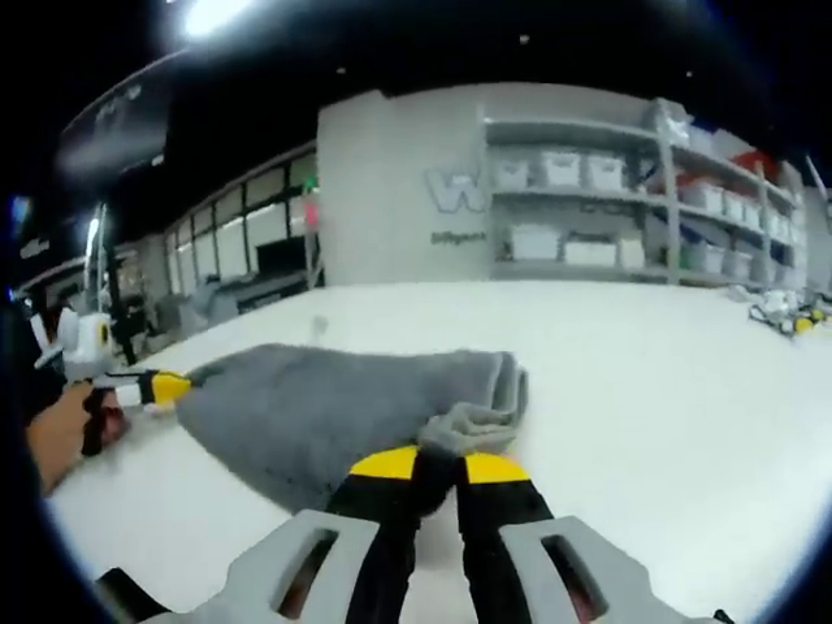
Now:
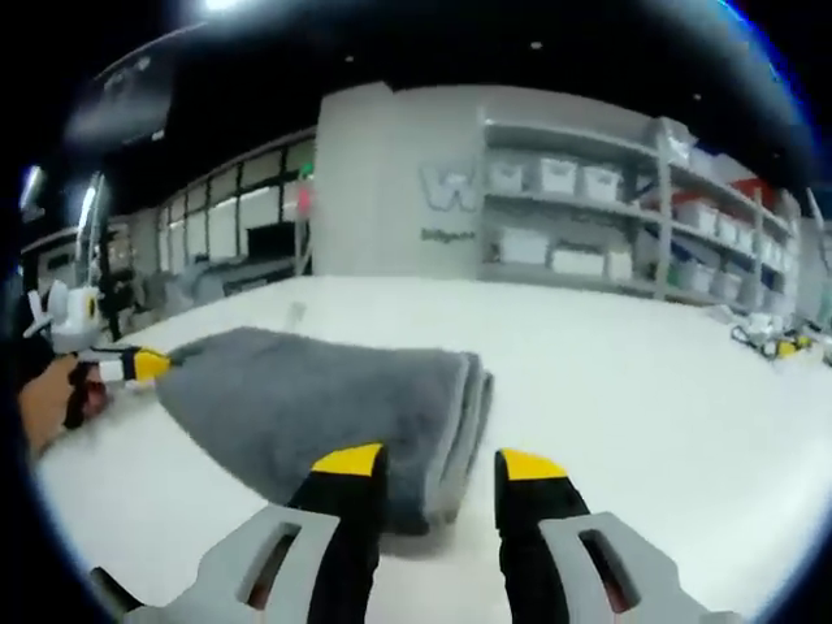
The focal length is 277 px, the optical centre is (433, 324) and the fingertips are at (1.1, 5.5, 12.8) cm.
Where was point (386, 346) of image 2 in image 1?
[410, 353]
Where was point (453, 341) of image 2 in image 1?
[475, 341]
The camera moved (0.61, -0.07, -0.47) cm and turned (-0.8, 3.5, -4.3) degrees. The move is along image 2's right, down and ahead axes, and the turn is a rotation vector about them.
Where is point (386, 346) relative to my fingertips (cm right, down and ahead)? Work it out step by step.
In image 1: (410, 353)
Lens distortion: small
Without the rotation = (410, 353) rotated by (0.8, -3.5, 4.3) degrees = (391, 347)
Shift in x = 391 - 386 = 5 px, too small to triangulate
Depth ≈ 36.4 cm
Right of the camera = (x - centre x) × depth / focal length = (386 - 433) × 36.4 / 277 = -6.2 cm
Down from the camera = (y - centre y) × depth / focal length = (346 - 324) × 36.4 / 277 = 2.9 cm
From the fingertips = (right, down, depth) - fingertips = (-6.2, 2.9, 36.4) - (1.1, 5.5, 12.8) = (-7.3, -2.6, 23.6) cm
Would closing now pinch that exact spot? no
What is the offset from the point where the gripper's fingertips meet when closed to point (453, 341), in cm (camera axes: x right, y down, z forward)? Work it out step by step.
In image 1: (475, 341)
Lens distortion: small
Without the rotation = (475, 341) rotated by (0.8, -3.5, 4.3) degrees = (457, 339)
Shift in x = 457 - 453 = 4 px, too small to triangulate
Depth ≈ 38.9 cm
Right of the camera = (x - centre x) × depth / focal length = (453 - 433) × 38.9 / 277 = 2.8 cm
Down from the camera = (y - centre y) × depth / focal length = (341 - 324) × 38.9 / 277 = 2.4 cm
From the fingertips = (right, down, depth) - fingertips = (2.8, 2.4, 38.9) - (1.1, 5.5, 12.8) = (1.7, -3.1, 26.1) cm
Would closing now pinch that exact spot? no
